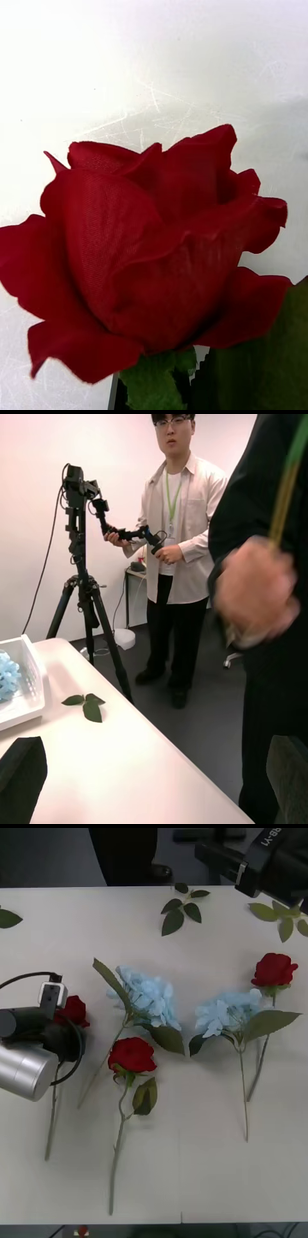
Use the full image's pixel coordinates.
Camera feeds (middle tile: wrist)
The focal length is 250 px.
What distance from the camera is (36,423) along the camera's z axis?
1.730 meters

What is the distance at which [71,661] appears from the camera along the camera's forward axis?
0.864m

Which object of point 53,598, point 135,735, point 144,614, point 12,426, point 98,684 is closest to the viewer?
point 135,735

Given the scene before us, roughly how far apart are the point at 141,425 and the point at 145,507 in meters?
1.298

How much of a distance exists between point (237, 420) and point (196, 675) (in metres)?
2.644

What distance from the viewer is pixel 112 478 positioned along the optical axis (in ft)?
6.966

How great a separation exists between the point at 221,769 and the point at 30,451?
237.0cm

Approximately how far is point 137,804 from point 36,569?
196.6 centimetres

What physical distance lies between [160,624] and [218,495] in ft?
2.773

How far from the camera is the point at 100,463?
2035 millimetres

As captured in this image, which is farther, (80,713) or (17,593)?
(17,593)

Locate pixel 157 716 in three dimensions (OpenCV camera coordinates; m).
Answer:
(0.045, 0.637, 1.653)

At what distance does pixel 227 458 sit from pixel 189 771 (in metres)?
3.080

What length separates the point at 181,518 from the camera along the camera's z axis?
4.099 feet

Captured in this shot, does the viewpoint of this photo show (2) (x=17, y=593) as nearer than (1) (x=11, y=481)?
No

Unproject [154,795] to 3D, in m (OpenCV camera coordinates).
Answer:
(0.006, 0.316, 0.448)

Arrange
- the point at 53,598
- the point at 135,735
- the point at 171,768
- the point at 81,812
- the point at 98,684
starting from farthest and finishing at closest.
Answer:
the point at 53,598 → the point at 98,684 → the point at 135,735 → the point at 171,768 → the point at 81,812

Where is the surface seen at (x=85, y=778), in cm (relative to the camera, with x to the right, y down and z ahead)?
(-12.3, 30.2, 47.4)

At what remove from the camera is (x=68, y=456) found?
189.7 centimetres

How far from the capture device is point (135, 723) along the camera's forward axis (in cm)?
60.9

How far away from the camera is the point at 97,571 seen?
2.361 m

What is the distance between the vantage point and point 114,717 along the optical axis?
627 millimetres

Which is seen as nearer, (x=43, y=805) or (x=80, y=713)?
(x=43, y=805)
